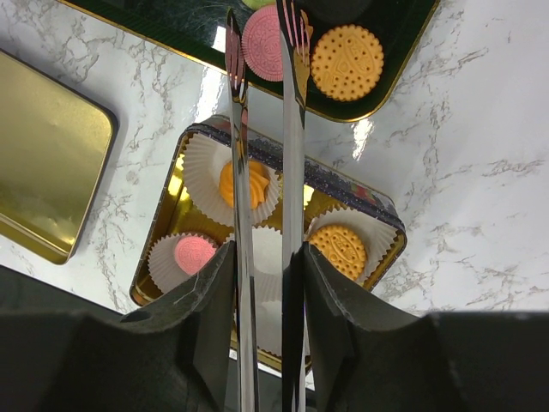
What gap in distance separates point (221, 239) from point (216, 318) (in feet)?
0.71

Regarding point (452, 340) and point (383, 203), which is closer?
point (452, 340)

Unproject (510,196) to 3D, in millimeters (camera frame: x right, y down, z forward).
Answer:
(183, -8, 255)

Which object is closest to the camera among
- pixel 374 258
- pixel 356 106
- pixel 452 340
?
pixel 452 340

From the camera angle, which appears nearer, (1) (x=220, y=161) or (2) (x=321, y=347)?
(2) (x=321, y=347)

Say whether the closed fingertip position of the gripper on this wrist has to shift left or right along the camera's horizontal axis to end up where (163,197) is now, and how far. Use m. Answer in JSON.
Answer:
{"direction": "left", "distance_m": 0.077}

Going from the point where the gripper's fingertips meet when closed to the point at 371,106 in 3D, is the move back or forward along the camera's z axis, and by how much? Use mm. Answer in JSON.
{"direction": "forward", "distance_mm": 75}

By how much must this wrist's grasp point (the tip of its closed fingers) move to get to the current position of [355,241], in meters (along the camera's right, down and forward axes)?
(0.068, 0.007, 0.118)

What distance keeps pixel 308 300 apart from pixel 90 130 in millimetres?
259

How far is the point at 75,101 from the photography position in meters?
0.28

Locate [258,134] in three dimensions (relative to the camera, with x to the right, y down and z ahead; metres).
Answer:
(-0.011, -0.056, 0.260)

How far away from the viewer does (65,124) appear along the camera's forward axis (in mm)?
286

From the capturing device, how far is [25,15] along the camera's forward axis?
0.848 ft

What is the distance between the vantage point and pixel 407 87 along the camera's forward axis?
9.28 inches

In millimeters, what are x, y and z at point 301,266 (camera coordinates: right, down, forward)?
(11, 23, 129)

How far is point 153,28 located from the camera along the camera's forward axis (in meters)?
0.24

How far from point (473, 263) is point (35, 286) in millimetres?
453

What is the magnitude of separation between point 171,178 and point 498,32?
239 mm

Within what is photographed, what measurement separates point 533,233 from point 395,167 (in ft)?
0.40

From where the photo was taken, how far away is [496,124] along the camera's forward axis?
23.6 cm

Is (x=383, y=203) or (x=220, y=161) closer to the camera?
(x=383, y=203)

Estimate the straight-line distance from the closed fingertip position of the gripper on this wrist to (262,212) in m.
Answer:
0.11

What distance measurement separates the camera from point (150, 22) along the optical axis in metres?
0.24

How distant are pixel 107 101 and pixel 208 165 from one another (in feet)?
0.33

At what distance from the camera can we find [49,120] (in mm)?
288

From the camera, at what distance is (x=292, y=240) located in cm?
12.8

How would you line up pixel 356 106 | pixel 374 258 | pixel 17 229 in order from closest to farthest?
pixel 356 106
pixel 374 258
pixel 17 229
